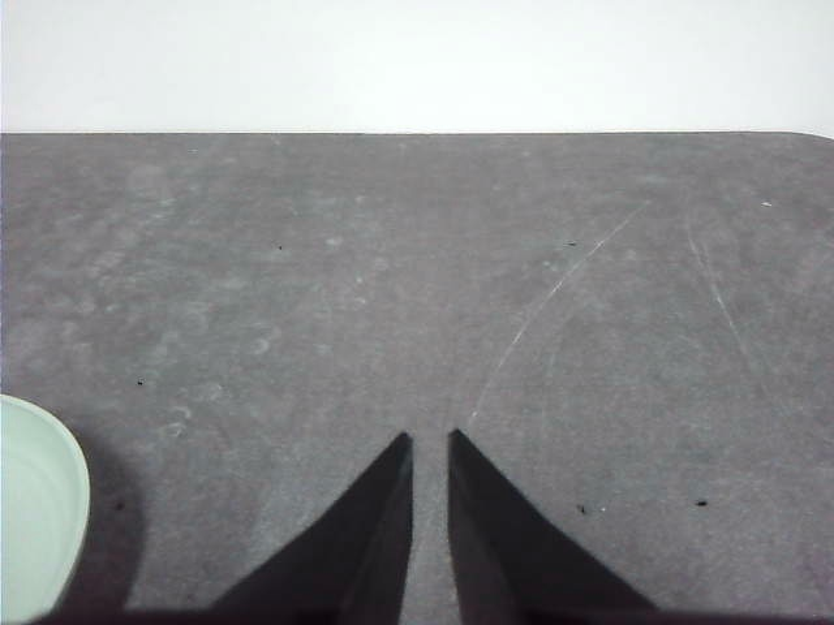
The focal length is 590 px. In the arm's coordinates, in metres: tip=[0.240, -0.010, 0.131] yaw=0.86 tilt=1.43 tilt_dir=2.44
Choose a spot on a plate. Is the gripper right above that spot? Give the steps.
Plate: pixel (38, 508)
Spot straight below the gripper: below the image
Gap right in the image ≈ -0.164 m
Gap up in the image ≈ 0.078 m
Image right, in the arm's axes = (cos(yaw), sin(yaw)) = (cos(0.86), sin(0.86)) = (0.652, 0.758)
Image up, in the arm's axes = (-sin(yaw), cos(yaw)) = (-0.758, 0.652)
Move = gap right × image right + gap up × image up = -0.164 × (0.652, 0.758) + 0.078 × (-0.758, 0.652) = (-0.166, -0.073) m
Target = tip + move = (0.240, -0.010) + (-0.166, -0.073) = (0.074, -0.083) m
Length of the move = √((-0.166)² + (-0.073)²) = 0.181 m
Lined up (within 0.02 m)? 0.181 ≥ 0.02, so no
